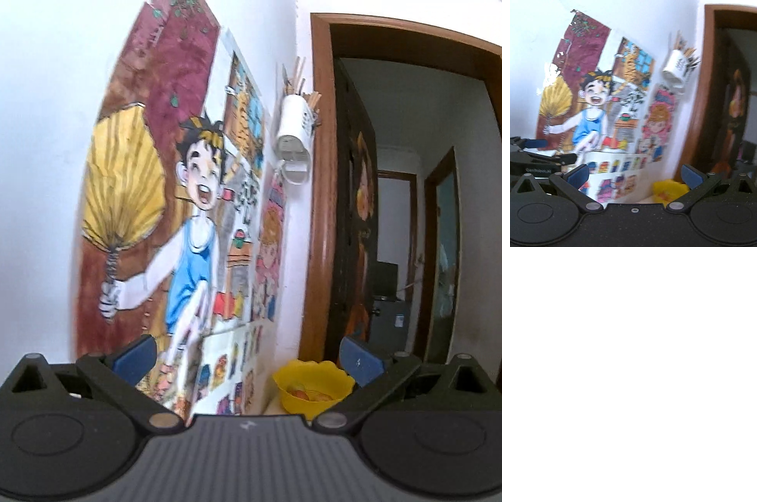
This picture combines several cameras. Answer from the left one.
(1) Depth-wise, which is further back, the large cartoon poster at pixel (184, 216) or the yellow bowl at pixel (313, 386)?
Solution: yellow bowl
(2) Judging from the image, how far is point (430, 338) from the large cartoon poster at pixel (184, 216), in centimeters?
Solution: 271
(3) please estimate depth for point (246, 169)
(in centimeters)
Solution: 44
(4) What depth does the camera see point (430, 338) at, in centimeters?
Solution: 218
